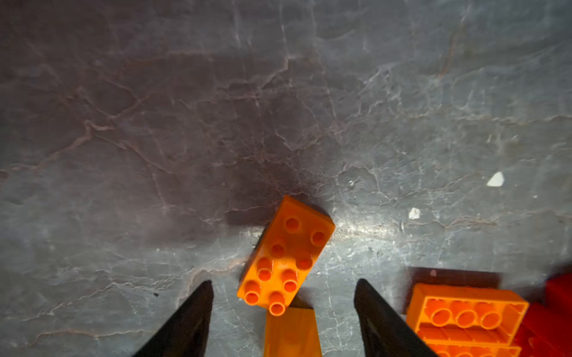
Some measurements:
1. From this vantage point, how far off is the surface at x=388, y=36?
9.6 cm
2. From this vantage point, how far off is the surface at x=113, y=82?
9.9 cm
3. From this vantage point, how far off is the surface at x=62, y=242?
11.9 cm
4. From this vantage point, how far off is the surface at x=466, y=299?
11.9 cm
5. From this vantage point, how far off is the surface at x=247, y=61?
9.8 cm
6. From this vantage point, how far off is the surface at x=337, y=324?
13.9 cm
